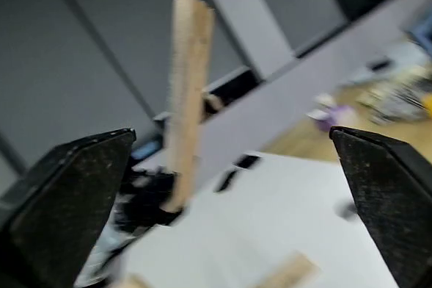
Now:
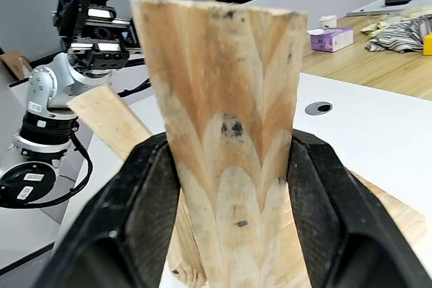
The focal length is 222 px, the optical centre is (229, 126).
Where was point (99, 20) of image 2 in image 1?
hidden
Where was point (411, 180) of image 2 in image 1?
out of view
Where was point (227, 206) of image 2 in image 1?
out of view
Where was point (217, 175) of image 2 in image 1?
out of view
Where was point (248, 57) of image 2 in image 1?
out of view
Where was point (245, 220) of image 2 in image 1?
out of view
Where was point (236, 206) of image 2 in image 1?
out of view
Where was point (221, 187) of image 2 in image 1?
out of view
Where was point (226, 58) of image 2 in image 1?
out of view
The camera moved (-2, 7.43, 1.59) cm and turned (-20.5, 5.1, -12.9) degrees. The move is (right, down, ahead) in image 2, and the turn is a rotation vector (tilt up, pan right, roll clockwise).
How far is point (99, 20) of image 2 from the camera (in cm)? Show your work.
In image 1: hidden, so can't triangulate
Depth: about 23.9 cm
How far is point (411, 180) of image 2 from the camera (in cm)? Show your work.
In image 1: out of view, so can't triangulate
Depth: about 29.7 cm
